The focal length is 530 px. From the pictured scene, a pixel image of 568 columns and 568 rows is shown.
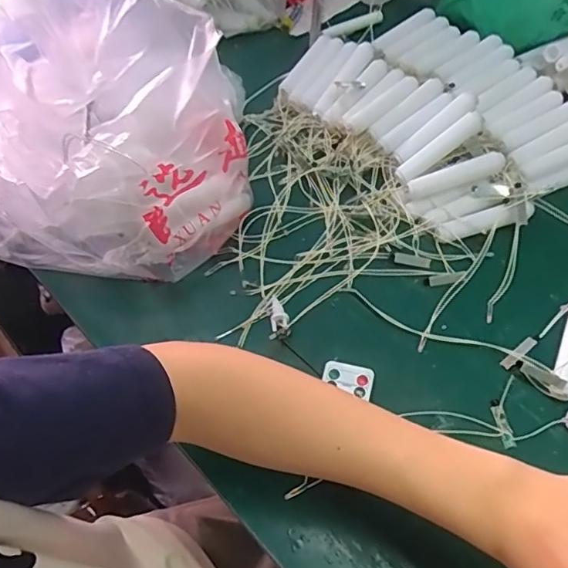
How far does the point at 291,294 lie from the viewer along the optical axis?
463 mm

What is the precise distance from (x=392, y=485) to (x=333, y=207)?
28.4 centimetres

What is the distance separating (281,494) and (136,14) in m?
0.385

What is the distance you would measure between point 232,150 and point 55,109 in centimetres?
14.8

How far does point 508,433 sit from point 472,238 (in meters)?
0.180

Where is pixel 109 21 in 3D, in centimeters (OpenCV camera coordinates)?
(-13.8, -20.6, 43.1)

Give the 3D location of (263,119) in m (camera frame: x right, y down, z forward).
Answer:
(-0.022, -0.177, 0.587)

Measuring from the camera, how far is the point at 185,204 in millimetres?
465

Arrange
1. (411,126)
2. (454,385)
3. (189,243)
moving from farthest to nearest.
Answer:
(411,126) > (189,243) > (454,385)

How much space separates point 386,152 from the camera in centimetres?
51.3

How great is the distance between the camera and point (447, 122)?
50.5 cm

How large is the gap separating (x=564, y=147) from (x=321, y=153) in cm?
22.7

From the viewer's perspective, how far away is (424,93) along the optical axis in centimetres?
53.3

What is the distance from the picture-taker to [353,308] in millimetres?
450

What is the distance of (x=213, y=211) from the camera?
456mm

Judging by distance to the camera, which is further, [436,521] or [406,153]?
[406,153]

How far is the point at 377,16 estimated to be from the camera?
2.202ft

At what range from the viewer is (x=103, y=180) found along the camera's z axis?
380mm

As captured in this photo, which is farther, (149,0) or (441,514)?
(149,0)

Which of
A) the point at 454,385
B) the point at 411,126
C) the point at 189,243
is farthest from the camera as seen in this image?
the point at 411,126

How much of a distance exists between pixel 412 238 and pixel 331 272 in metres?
0.079

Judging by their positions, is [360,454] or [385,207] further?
[385,207]

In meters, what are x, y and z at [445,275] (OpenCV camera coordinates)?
(0.140, -0.006, 0.463)
